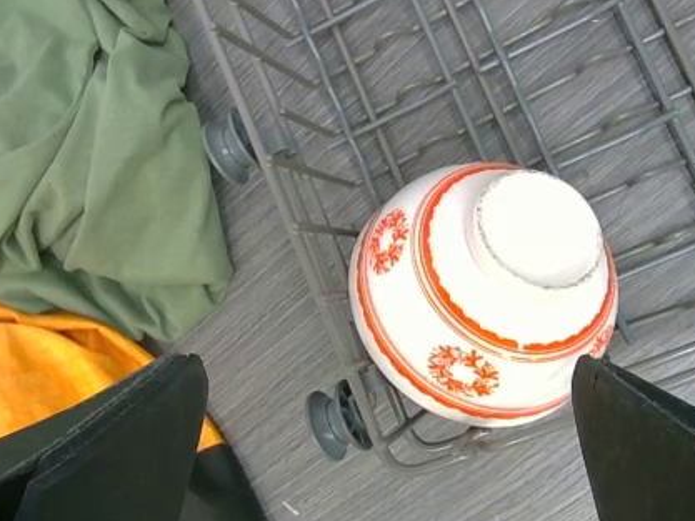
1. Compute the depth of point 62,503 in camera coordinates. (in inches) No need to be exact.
3 inches.
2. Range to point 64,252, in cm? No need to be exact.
37 centimetres.
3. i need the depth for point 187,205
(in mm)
348 millimetres.
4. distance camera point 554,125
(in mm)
307 millimetres.
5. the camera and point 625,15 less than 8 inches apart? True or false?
False.
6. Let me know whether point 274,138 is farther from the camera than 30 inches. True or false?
False.
